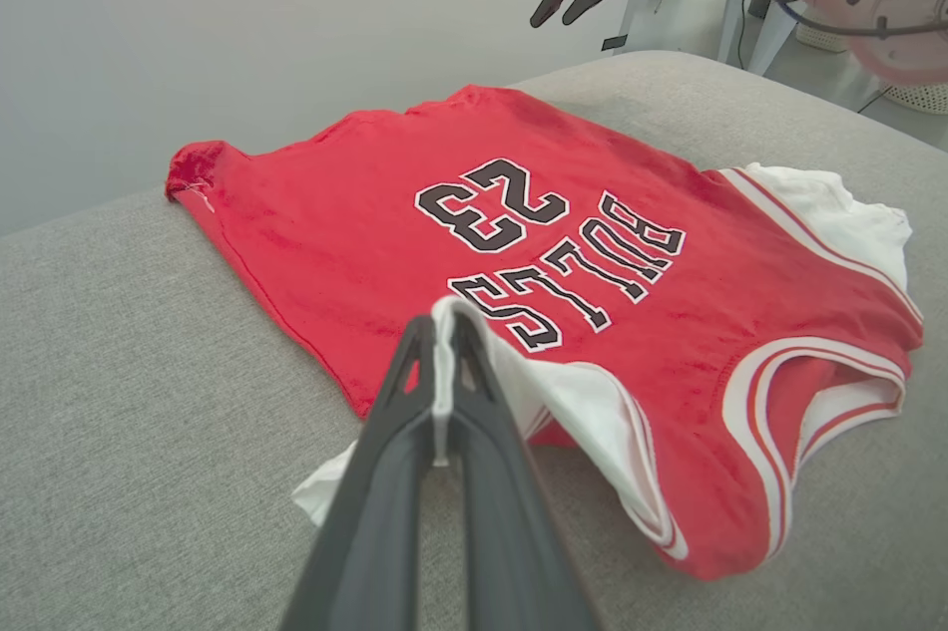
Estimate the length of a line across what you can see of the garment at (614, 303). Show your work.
True size ≈ 40.0 cm
Endpoints: (288, 147), (861, 421)
Apparent size = sqrt((861 - 288)^2 + (421 - 147)^2) = 635 px
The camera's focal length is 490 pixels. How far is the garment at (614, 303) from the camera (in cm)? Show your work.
Depth = focal length * true size / apparent size = 490 * 40.0 / 635 = 30.9 cm
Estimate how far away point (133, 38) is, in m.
0.483
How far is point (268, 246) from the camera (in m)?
0.296
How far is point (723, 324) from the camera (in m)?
0.272
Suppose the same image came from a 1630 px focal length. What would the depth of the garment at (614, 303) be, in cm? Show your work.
Depth = focal length * true size / apparent size = 1630 * 40.0 / 635 = 102.7 cm
